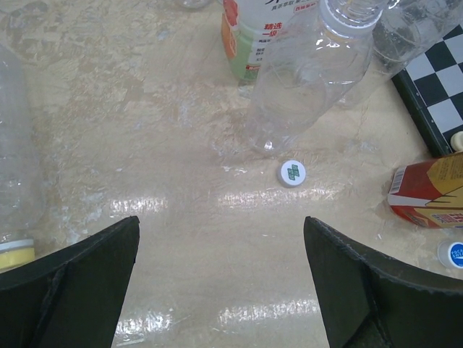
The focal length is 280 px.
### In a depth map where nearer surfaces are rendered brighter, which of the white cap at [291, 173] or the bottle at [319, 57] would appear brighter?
the bottle

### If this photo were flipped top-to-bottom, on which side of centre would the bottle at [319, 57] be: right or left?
right

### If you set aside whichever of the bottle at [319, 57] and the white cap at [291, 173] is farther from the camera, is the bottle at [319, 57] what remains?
yes

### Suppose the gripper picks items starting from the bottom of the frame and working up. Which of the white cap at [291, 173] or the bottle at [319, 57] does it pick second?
the bottle

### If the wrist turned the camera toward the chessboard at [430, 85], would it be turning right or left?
right

